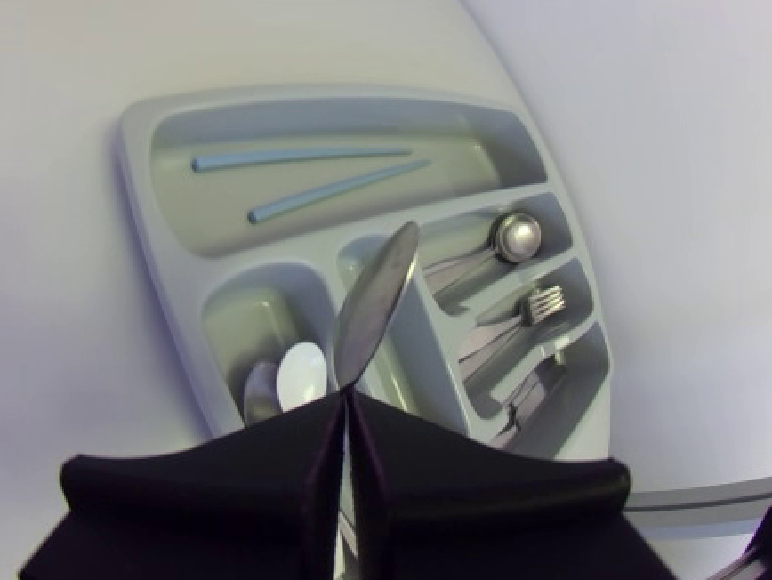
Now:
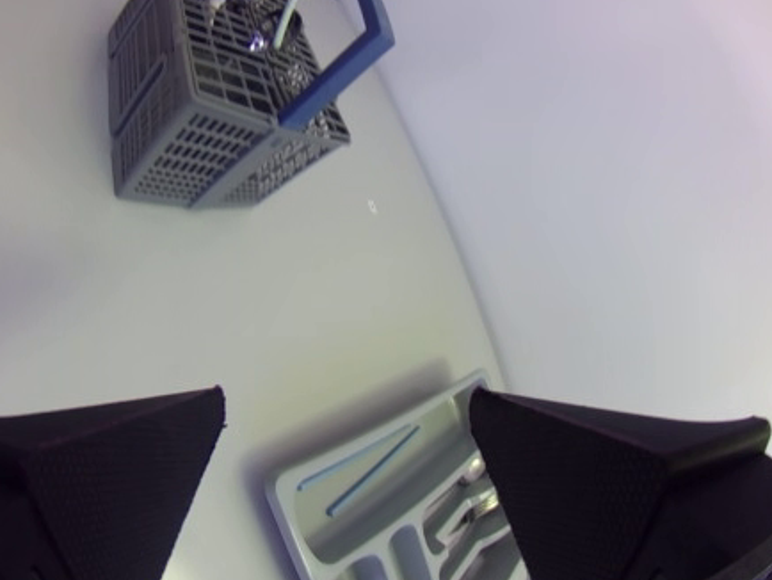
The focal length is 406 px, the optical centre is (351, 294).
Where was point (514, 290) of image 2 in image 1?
[555, 70]
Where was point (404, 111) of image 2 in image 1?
out of view
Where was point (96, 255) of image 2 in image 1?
out of view
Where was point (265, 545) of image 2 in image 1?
[121, 241]
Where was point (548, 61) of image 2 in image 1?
out of view
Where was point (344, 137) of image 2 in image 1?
out of view
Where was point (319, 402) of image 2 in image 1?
[249, 85]
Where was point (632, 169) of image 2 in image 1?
out of view
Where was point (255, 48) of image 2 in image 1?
out of view
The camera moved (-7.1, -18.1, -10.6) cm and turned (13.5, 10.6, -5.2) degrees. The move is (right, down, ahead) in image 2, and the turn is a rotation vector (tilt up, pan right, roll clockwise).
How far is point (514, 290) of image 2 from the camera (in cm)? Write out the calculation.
In image 1: (555, 70)
Lens distortion: too large to triangulate
Estimated depth ≈ 71.6 cm
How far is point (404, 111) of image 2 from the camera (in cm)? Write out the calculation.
In image 1: out of view, so can't triangulate
Estimated depth ≈ 80.6 cm
